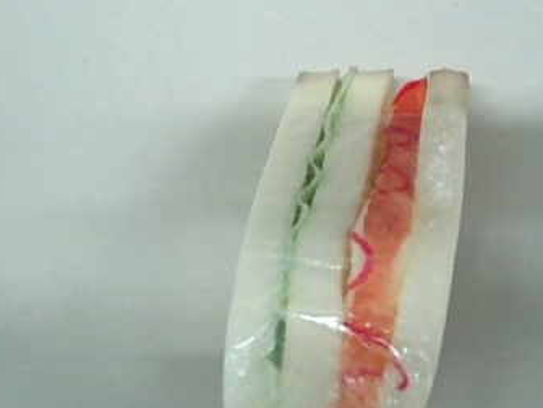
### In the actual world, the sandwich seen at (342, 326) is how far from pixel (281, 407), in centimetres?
approximately 2.0cm

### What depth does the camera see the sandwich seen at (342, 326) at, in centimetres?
approximately 12.7cm

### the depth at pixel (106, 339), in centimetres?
approximately 23.0cm

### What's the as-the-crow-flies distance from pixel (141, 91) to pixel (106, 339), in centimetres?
approximately 8.8cm

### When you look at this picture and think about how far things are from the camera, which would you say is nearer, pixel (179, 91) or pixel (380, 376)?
pixel (380, 376)

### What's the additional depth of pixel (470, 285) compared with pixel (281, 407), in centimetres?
approximately 8.4cm

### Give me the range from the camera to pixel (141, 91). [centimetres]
approximately 20.4cm

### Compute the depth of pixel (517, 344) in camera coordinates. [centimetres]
approximately 20.7cm

